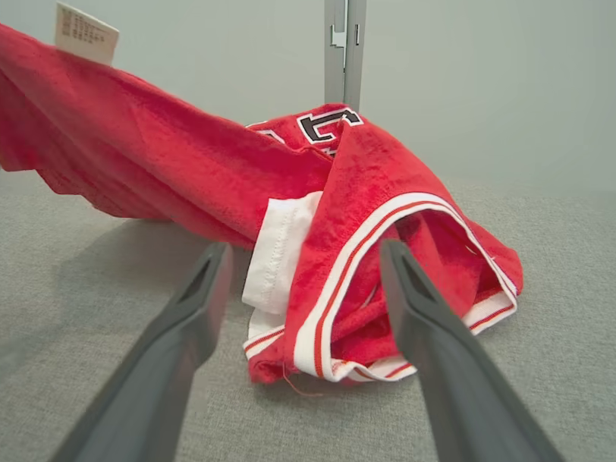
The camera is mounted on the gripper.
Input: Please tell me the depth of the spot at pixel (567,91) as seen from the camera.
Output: about 65.8 cm
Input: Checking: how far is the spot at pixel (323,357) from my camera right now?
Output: about 18.0 cm
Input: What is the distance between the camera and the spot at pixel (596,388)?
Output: about 21.4 cm
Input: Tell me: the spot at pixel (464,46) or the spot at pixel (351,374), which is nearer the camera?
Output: the spot at pixel (351,374)
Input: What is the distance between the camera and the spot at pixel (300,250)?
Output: about 21.6 cm
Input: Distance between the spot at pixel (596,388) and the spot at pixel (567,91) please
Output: about 62.8 cm
